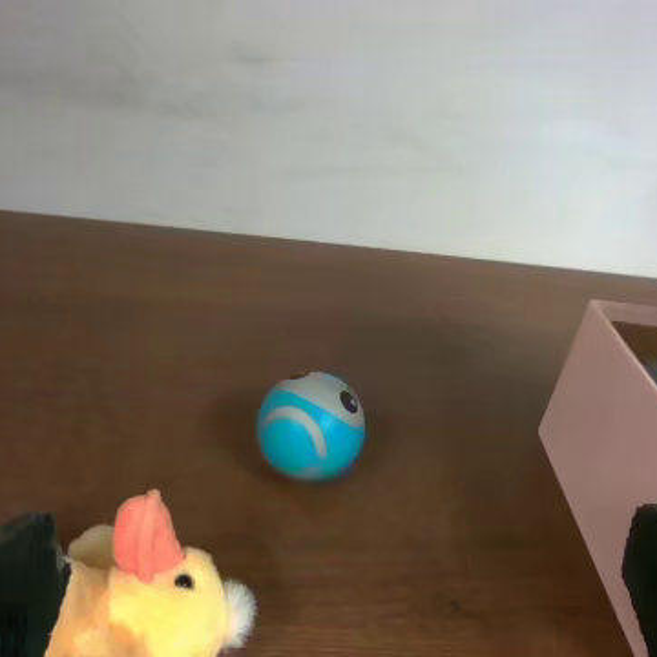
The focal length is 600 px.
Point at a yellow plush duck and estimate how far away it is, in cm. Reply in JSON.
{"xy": [152, 604], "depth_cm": 20.7}
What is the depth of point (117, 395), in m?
0.373
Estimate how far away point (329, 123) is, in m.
0.564
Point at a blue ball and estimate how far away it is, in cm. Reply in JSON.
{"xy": [309, 427], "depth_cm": 29.7}
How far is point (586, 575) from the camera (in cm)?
30.3
